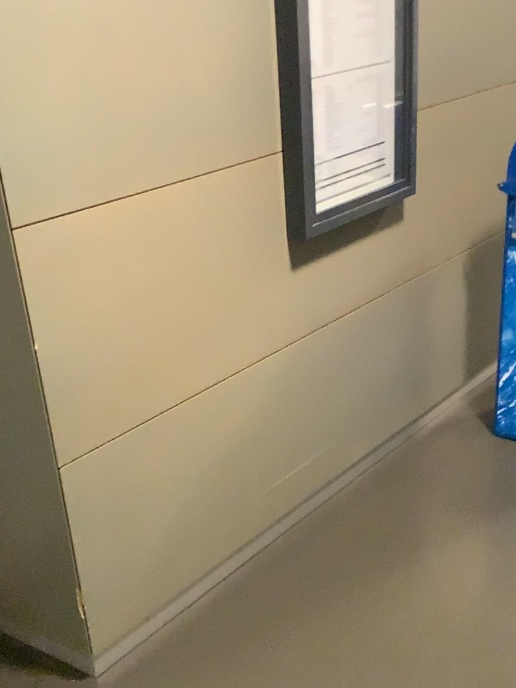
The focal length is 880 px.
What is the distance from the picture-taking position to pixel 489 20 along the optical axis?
2890 mm

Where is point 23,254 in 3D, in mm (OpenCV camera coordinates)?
(-446, -170, 1690)

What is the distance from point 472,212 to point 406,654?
1587 millimetres

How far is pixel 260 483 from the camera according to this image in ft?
7.94

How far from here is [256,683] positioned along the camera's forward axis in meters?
2.00

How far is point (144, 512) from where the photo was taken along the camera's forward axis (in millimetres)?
2076

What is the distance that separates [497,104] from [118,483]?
1.92 meters

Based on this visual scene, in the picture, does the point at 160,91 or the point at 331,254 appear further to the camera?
the point at 331,254

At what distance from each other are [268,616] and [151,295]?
0.88m

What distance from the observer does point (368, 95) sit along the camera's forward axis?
7.90ft

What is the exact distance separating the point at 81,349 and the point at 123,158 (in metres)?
0.40

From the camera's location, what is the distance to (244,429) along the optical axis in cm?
232

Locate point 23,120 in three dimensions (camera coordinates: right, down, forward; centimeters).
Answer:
(-43, -40, 163)

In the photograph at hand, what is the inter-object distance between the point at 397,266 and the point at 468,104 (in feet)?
1.97

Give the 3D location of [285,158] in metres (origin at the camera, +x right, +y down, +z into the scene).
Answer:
(0.07, -0.46, 2.23)

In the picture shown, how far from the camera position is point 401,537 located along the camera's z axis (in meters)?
2.52

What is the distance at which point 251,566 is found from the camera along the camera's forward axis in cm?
242

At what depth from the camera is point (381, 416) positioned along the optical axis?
2.85m

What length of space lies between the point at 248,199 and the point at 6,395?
29.5 inches
